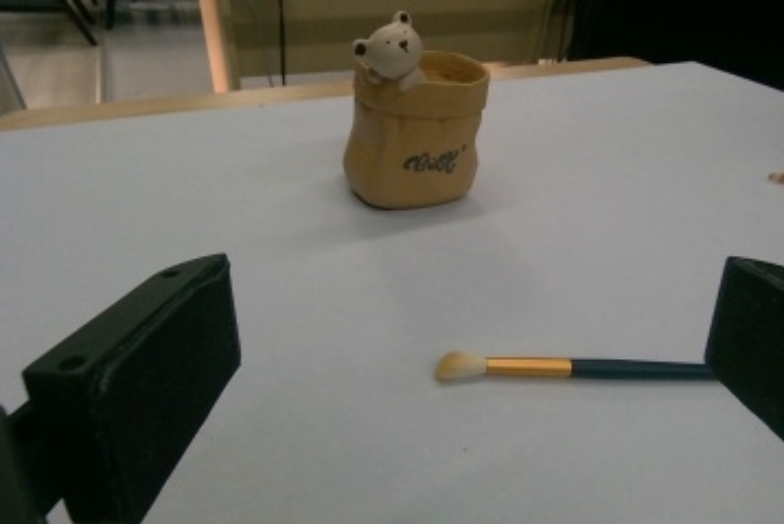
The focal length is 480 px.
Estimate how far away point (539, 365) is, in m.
0.195
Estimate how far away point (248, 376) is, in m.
0.185
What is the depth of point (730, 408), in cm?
19.3
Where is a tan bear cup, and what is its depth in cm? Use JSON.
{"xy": [410, 150], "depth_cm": 26.4}
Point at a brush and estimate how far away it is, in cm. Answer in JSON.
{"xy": [463, 365], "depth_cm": 19.2}
